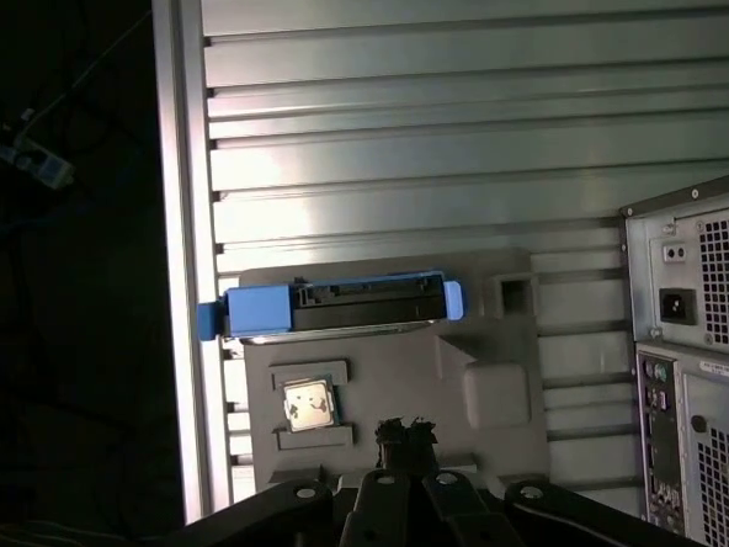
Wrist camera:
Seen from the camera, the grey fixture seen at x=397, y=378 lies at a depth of 358mm.
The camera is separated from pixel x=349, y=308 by 212mm.
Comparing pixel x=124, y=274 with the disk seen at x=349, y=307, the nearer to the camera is the disk seen at x=349, y=307.
